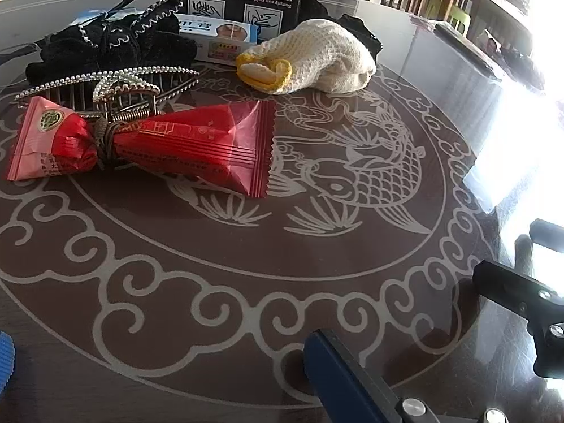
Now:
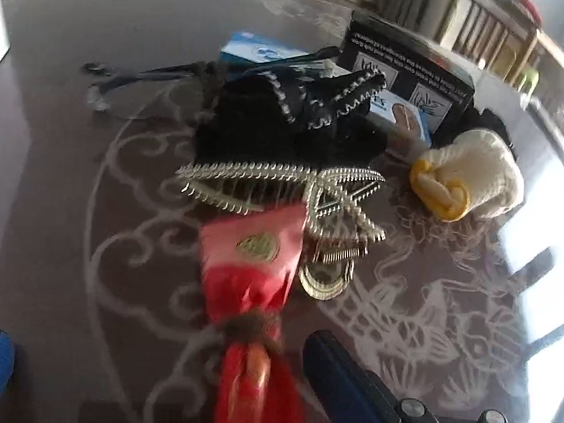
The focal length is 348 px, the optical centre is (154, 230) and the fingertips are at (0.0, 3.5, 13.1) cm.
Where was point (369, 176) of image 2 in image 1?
[172, 70]
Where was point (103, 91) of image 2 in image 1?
out of view
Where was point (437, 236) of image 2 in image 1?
[272, 109]
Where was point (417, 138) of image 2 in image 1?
[241, 42]
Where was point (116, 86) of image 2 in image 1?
out of view
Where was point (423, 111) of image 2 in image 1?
[256, 25]
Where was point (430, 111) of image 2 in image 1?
[265, 23]
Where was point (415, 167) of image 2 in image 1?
[238, 62]
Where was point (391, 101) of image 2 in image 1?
[218, 24]
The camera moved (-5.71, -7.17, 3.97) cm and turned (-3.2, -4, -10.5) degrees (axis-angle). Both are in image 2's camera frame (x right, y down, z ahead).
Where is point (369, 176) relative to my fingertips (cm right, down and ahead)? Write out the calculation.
Same point in image 1: (172, 70)
Lens distortion: too large to triangulate
Depth: about 13.7 cm
Right of the camera: about 9.9 cm
Down from the camera: about -2.5 cm
Offset = (right, down, depth) - fingertips = (9.9, -2.5, 13.7) - (0.0, 3.5, 13.1) = (9.9, -6.0, 0.6) cm
Between the fingers? no
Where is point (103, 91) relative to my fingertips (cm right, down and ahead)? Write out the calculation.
Same point in image 1: out of view, so can't triangulate
Depth: about 17.8 cm
Right of the camera: about -2.8 cm
Down from the camera: about -7.6 cm
Offset = (right, down, depth) - fingertips = (-2.8, -7.6, 17.8) - (0.0, 3.5, 13.1) = (-2.8, -11.1, 4.7) cm
Between the fingers? no
